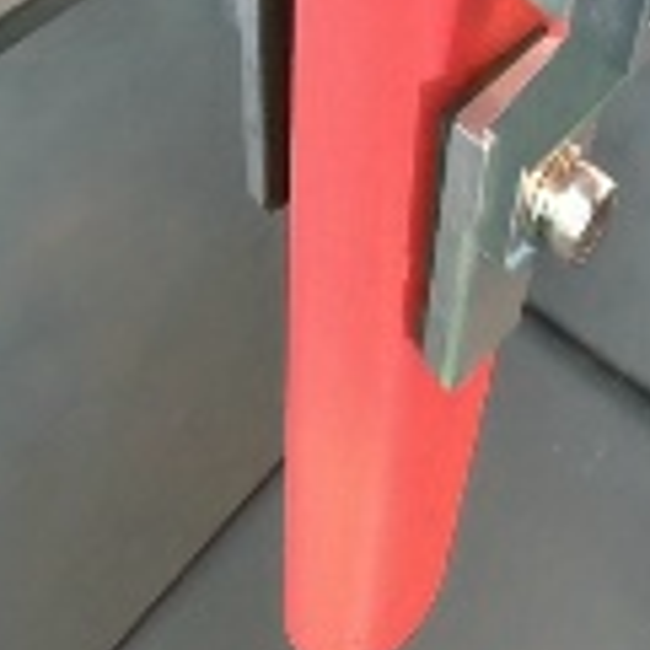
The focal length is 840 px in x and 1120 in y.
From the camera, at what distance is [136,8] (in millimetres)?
440

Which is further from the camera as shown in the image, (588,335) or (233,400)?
(588,335)

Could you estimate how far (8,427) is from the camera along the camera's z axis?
392mm

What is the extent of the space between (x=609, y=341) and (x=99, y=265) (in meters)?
0.29

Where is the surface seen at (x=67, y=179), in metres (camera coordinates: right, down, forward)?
(-0.126, -0.053, 0.415)

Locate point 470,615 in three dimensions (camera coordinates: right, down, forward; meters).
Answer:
(0.075, 0.112, 0.426)

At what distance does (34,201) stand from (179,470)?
123 mm

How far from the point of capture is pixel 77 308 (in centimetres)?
41.4

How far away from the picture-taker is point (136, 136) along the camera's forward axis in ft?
1.43

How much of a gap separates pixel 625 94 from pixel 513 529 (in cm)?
20.8

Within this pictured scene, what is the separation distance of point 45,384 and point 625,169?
0.34 metres

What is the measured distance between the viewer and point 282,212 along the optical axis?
1.577ft

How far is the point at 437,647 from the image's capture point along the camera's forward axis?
416 millimetres

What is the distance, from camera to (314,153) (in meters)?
0.14

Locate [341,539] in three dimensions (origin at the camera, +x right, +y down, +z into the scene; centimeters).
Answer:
(0.4, 3.6, 18.6)

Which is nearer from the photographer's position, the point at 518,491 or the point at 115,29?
the point at 115,29

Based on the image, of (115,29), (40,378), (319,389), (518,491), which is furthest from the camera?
(518,491)

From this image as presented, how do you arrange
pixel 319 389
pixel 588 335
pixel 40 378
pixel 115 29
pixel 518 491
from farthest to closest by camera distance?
pixel 588 335 → pixel 518 491 → pixel 115 29 → pixel 40 378 → pixel 319 389

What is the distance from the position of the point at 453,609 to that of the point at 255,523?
11.3 centimetres

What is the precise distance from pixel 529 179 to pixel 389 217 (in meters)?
0.03

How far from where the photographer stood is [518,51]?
0.13 metres

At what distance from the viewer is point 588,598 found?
42.9cm
